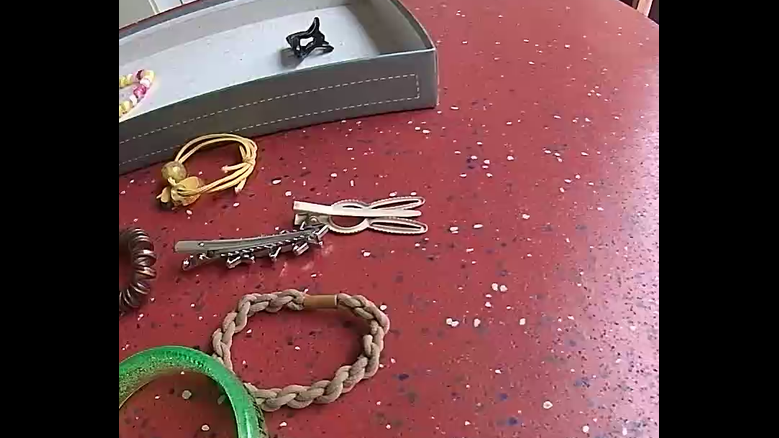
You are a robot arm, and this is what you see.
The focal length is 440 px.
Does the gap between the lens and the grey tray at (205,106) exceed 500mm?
no
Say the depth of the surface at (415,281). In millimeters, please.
164mm
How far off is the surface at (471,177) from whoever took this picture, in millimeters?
204mm
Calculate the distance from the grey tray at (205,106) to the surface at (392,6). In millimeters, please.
164mm
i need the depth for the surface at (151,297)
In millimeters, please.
165mm
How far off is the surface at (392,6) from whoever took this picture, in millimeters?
300mm
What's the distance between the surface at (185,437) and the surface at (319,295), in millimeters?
69mm
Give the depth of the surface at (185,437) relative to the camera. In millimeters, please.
122mm
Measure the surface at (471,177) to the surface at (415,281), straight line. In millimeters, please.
65mm
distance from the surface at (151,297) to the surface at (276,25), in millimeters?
283mm
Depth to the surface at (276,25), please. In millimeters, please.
358mm
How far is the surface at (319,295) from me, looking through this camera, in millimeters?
154mm
